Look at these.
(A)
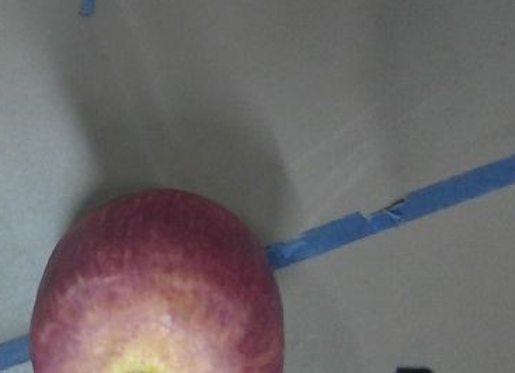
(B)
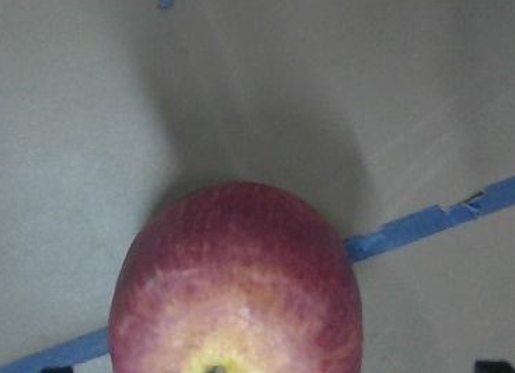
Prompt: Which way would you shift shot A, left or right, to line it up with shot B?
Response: Right

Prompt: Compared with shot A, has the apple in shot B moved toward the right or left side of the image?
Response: Right

